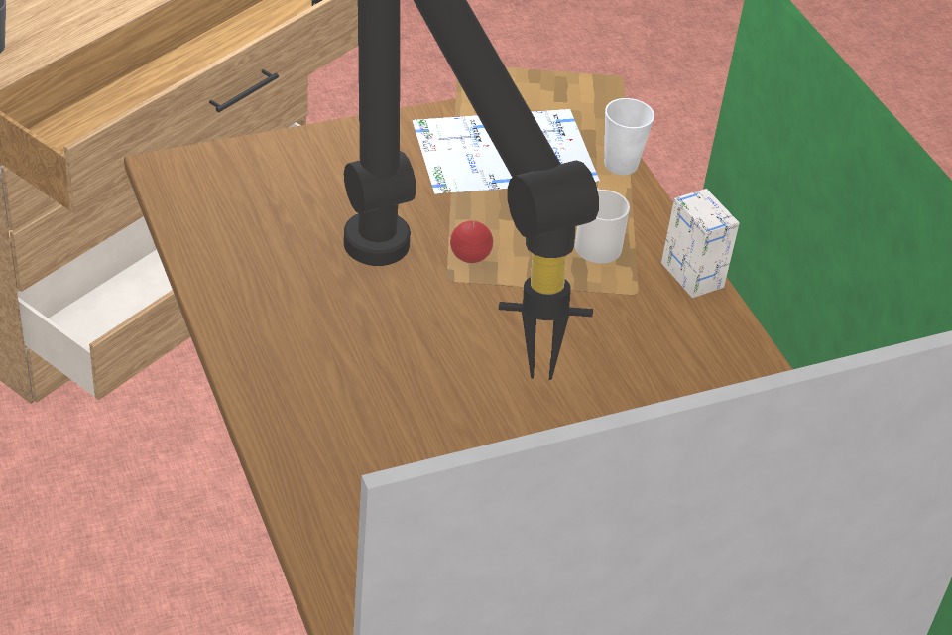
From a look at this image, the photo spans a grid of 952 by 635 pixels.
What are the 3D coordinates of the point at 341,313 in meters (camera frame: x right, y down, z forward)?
(-0.214, -0.007, 2.761)

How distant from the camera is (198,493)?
12.055 feet

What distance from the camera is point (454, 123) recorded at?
10.304 feet

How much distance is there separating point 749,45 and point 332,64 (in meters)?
1.757

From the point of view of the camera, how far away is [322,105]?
4.685 m

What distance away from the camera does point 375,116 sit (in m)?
2.680

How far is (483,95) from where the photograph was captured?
2.291m

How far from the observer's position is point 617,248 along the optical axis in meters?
2.887

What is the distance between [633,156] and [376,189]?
1.736 feet

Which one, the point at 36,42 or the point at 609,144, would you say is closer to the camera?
the point at 609,144

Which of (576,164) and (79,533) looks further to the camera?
(79,533)

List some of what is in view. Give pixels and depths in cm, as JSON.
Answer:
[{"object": "cup", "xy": [626, 134], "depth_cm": 299.6}]

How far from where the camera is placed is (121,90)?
3559 mm

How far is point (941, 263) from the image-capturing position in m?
2.891

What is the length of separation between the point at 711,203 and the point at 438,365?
522 mm

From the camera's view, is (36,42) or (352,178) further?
(36,42)

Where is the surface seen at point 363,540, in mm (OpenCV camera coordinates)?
(-123, 243, 1890)

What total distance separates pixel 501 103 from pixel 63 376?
6.167 feet
